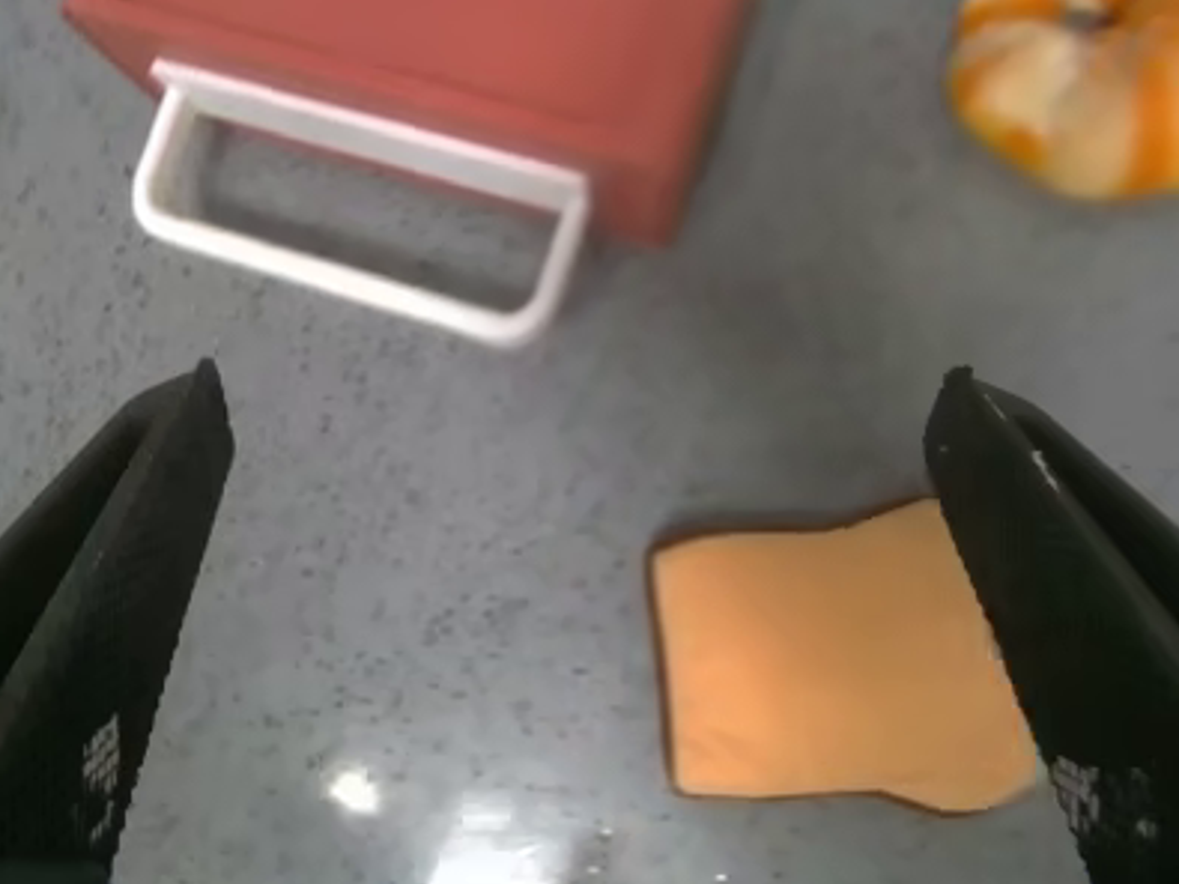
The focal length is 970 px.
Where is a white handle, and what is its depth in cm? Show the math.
Pixel: (294, 117)
Opposite edges: (146, 150), (571, 268)
Span in the image = √((571 − 146)² + (268 − 150)²) = 441 px
Real span ≈ 15.0 cm
Distance = focal length × real span / span in the image = 970 × 15.0 / 441 = 33.0 cm
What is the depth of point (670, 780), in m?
0.325
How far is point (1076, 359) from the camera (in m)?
0.324
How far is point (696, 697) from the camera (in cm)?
30.7
